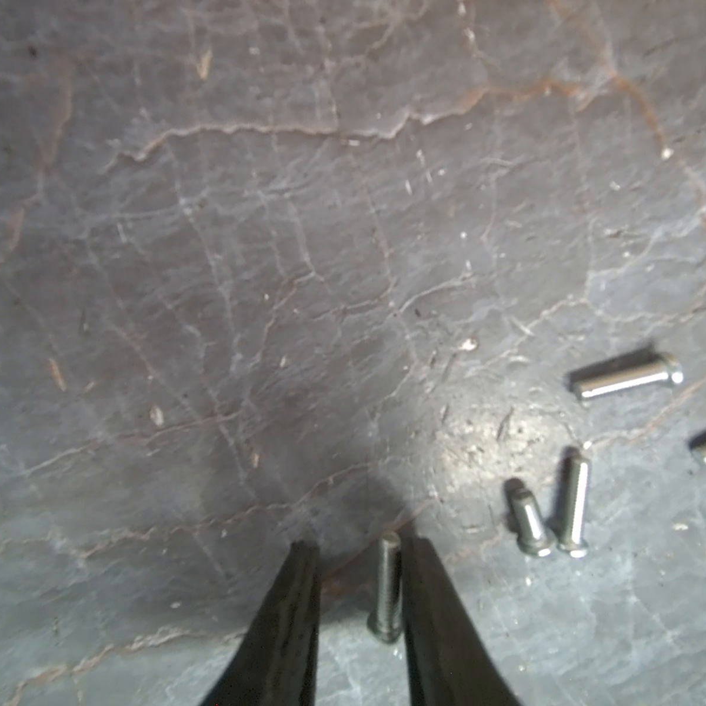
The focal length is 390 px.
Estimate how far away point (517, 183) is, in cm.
8.3
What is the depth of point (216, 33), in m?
0.07
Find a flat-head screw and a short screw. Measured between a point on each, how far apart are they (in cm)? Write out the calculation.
Flat-head screw: pixel (658, 371), depth ≈ 8.9 cm
Short screw: pixel (383, 621), depth ≈ 9.9 cm
Gap in the image plane ≈ 8.5 cm
Depth gap = 9.9 - 8.9 = 1.0 cm
Total distance = √(gap in the image plane² + depth gap²) = √(8.5² + 1.0²) = 8.6 cm
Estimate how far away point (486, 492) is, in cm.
9.6
